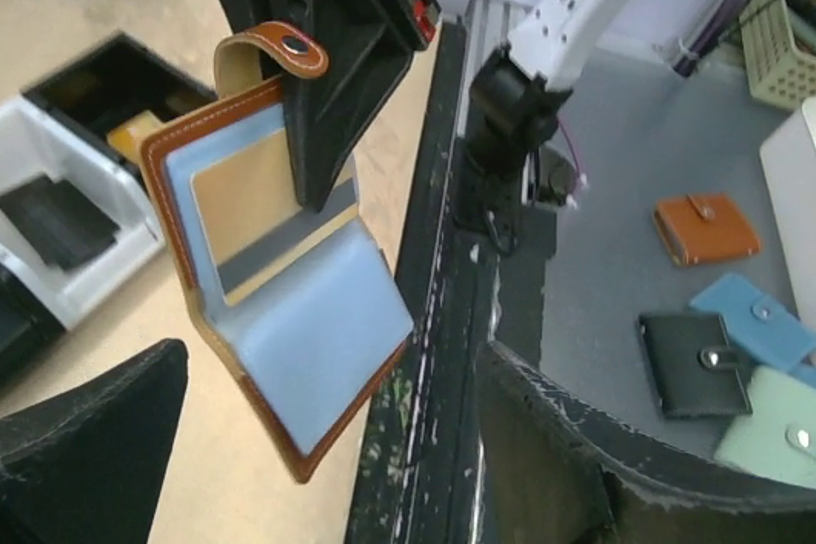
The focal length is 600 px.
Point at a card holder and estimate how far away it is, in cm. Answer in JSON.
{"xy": [693, 359], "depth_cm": 56.4}
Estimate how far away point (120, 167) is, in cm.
50.9
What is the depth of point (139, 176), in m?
0.511
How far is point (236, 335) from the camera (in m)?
0.227
